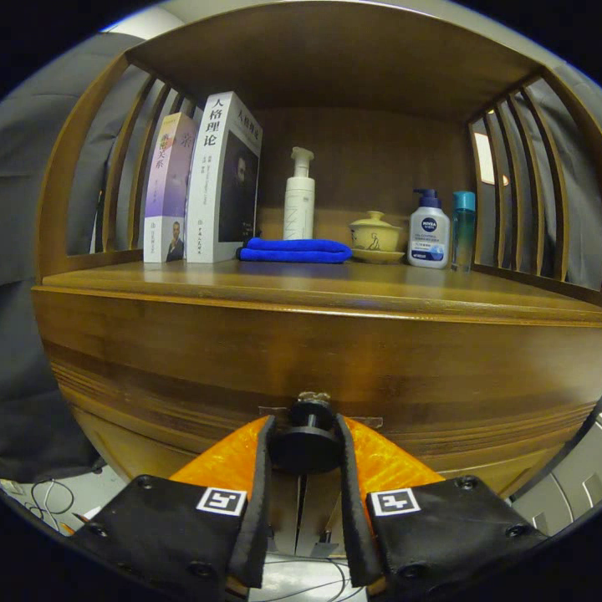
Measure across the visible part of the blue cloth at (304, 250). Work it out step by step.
Real size ~ 13.5 cm
Opposite edges: (239, 249), (350, 252)
Size in pixels = sqrt((350 - 239)**2 + (252 - 249)**2) = 111 px
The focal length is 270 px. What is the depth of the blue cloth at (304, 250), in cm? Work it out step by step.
Distance = focal length * real size / size in pixels = 270 * 13.5 / 111 = 32.8 cm
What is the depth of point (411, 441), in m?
0.16
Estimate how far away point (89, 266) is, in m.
0.23
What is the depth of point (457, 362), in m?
0.14
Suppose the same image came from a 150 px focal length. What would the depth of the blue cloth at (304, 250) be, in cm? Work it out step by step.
Distance = focal length * real size / size in pixels = 150 * 13.5 / 111 = 18.2 cm
